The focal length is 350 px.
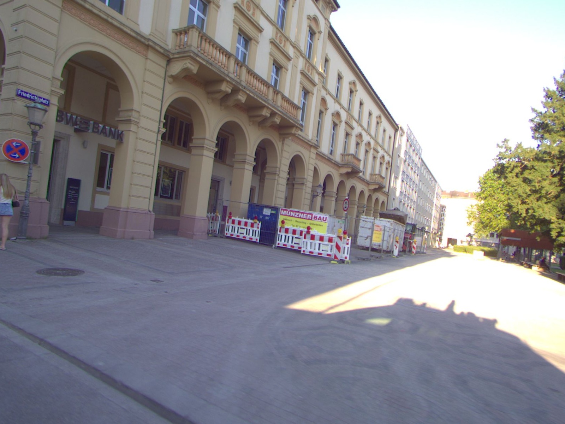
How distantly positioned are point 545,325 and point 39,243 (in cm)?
1181

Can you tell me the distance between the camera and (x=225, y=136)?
23.5 meters

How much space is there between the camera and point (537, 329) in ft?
20.3

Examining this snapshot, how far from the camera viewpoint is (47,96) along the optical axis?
10.2 m

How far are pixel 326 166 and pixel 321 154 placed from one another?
5.28ft

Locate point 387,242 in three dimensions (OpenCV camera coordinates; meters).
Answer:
(8.07, 2.29, 26.78)

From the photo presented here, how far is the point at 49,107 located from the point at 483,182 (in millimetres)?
86946

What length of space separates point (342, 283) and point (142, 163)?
28.8ft

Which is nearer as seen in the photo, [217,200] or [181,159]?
[181,159]

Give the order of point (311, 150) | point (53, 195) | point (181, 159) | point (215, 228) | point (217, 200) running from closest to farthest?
1. point (53, 195)
2. point (215, 228)
3. point (181, 159)
4. point (217, 200)
5. point (311, 150)

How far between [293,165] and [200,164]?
10957mm

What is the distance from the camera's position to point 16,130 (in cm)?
960

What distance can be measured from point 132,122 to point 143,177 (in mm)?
1941

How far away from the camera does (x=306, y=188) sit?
82.6ft

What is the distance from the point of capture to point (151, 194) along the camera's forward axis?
13.7 metres

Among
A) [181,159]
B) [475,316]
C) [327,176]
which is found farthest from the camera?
[327,176]

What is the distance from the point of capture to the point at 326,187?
3183 centimetres

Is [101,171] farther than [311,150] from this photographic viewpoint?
No

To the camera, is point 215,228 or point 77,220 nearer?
point 77,220

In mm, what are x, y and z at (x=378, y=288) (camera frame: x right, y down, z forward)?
(2376, 1827, 8565)

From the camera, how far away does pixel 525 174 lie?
79.0 feet

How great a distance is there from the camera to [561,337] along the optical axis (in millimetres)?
5964

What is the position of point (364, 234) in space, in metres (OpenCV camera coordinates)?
(6.56, 1.68, 27.62)
